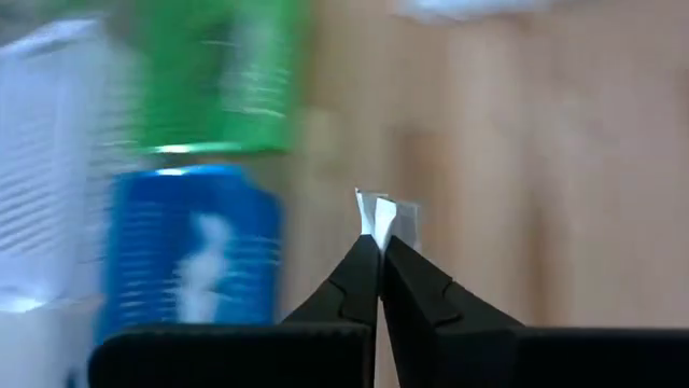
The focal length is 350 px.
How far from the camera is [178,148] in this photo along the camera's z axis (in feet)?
0.73

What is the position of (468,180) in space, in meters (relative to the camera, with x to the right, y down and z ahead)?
(0.067, -0.009, 0.191)

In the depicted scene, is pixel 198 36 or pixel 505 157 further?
pixel 198 36

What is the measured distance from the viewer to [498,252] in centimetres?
17.9

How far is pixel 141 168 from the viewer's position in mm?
244

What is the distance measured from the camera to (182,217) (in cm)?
27.3

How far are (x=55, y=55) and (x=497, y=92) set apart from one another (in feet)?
1.09

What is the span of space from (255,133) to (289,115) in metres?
0.03

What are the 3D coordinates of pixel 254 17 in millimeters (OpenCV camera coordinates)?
(-69, -134, 259)

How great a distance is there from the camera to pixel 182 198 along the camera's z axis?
26.7cm

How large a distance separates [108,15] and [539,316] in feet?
1.07

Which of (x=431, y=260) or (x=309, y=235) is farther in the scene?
(x=309, y=235)

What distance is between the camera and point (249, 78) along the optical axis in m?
0.25

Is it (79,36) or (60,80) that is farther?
(60,80)

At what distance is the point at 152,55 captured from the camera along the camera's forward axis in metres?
0.25

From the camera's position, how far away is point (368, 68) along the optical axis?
0.23 meters

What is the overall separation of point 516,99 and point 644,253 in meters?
0.09

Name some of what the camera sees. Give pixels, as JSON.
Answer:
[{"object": "white packet", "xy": [379, 216]}]
